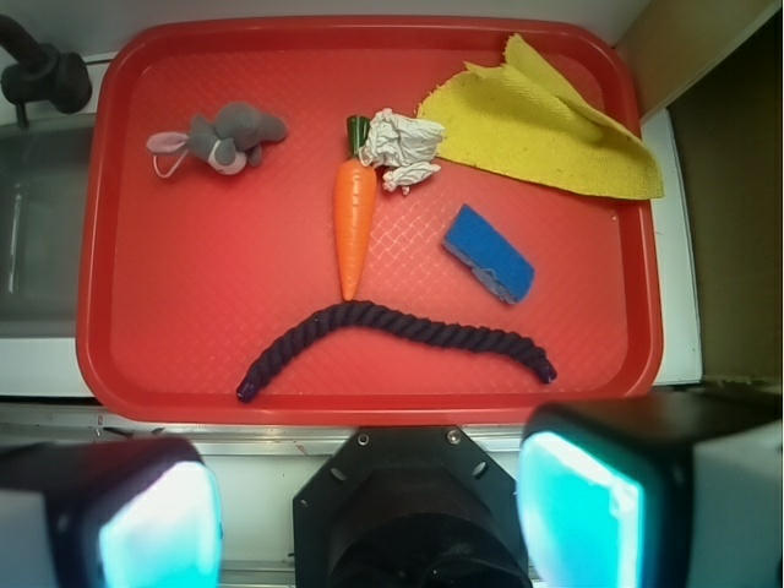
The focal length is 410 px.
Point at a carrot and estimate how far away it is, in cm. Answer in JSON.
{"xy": [353, 227], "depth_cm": 26.9}
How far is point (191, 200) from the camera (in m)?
0.29
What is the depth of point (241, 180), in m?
0.29
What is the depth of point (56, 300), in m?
0.30
